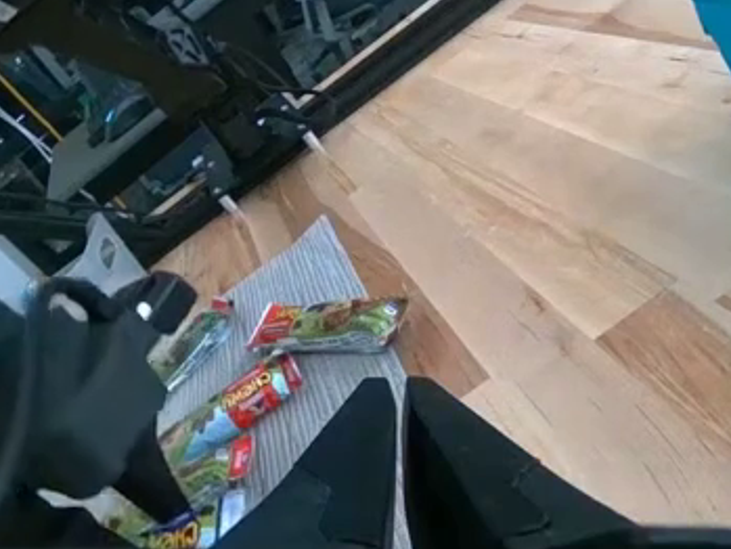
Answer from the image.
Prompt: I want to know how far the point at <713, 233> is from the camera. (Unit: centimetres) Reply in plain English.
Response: Roughly 29.8 cm from the viewpoint.

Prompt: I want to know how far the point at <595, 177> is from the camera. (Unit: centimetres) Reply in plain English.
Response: Roughly 37.7 cm from the viewpoint.

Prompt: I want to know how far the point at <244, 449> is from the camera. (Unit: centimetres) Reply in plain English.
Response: Roughly 36.3 cm from the viewpoint.

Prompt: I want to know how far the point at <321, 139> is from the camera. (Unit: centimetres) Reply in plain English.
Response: Roughly 68.2 cm from the viewpoint.

